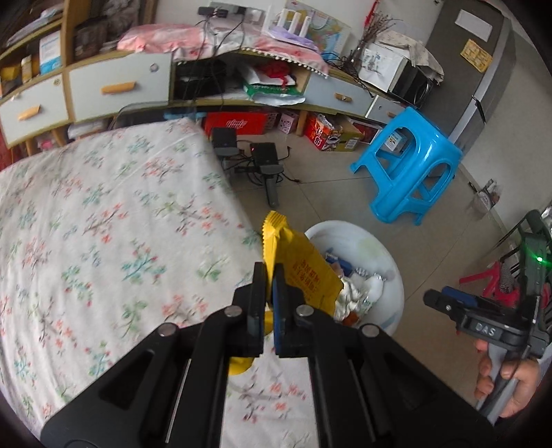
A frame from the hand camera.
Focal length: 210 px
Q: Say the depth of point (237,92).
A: Depth: 739 millimeters.
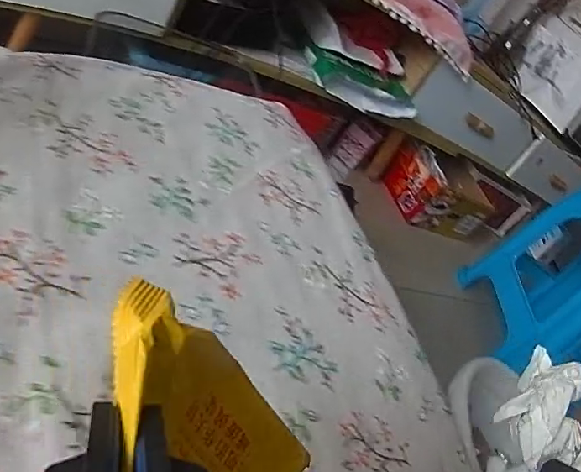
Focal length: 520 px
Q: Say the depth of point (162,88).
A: Depth: 409 millimeters.
